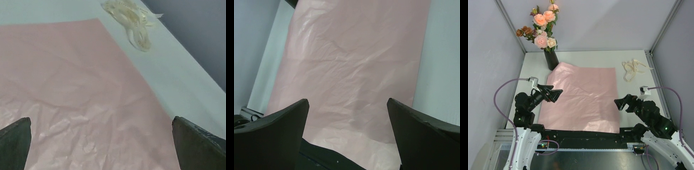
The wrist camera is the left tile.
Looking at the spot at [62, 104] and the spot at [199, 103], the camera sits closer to the spot at [62, 104].
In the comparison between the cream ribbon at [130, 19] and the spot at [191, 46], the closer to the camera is the cream ribbon at [130, 19].
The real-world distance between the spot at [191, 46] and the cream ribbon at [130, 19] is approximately 29.3 cm.
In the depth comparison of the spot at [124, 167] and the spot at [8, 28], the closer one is the spot at [124, 167].
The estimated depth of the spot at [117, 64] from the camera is 60.2 cm.
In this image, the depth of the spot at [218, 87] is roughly 79.1 cm.
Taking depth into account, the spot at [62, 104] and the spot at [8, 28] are 19.9 cm apart.
